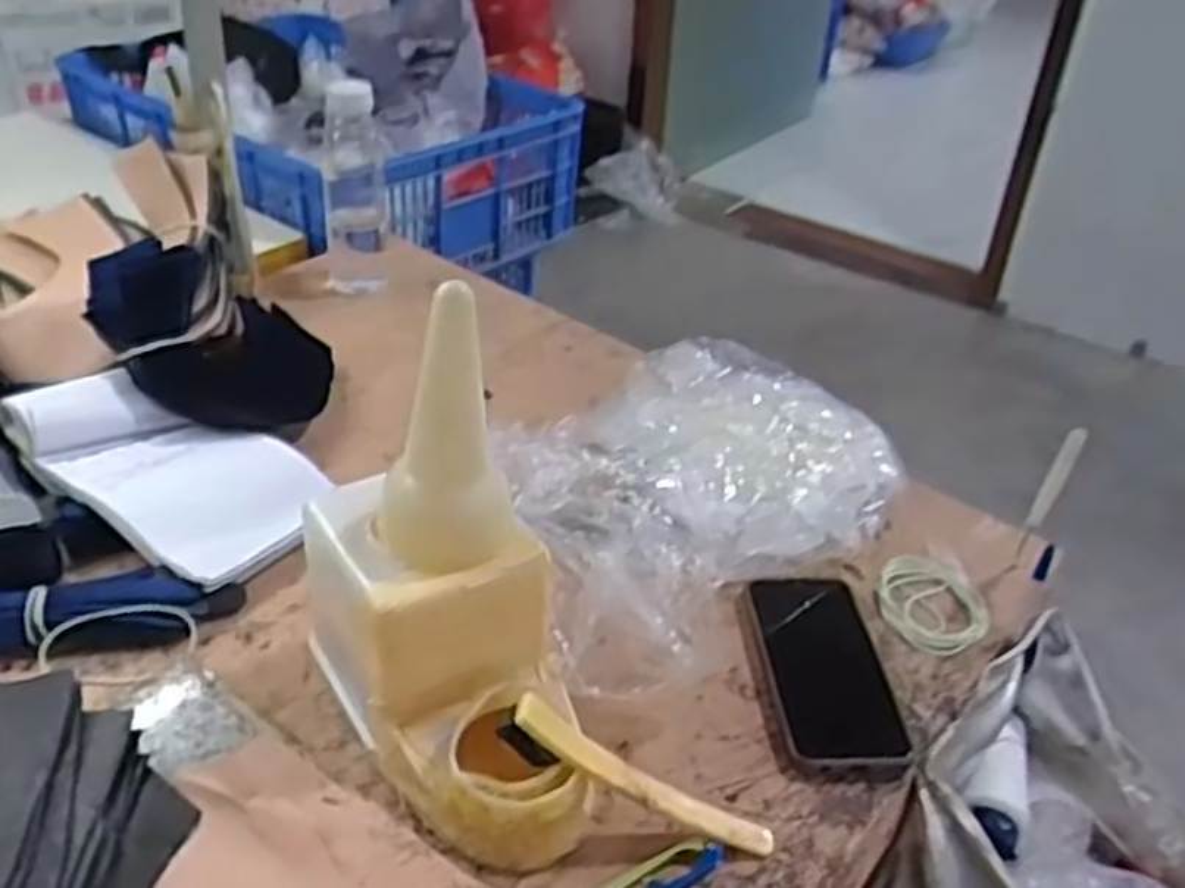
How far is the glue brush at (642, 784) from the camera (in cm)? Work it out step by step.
Edge pixels: (515, 709), (769, 855)
True span across the view: about 15.4 cm
Span in the image = sqrt((769 - 515)^2 + (855 - 709)^2) = 293 px
Focal length: about 1050 px
Depth = focal length * true span / span in the image = 1050 * 15.4 / 293 = 55.2 cm
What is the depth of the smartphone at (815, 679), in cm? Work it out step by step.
Edge pixels: (789, 579), (853, 771)
True span across the view: about 12.8 cm
Span in the image = sqrt((853 - 789)^2 + (771 - 579)^2) = 202 px
Depth = focal length * true span / span in the image = 1050 * 12.8 / 202 = 66.5 cm
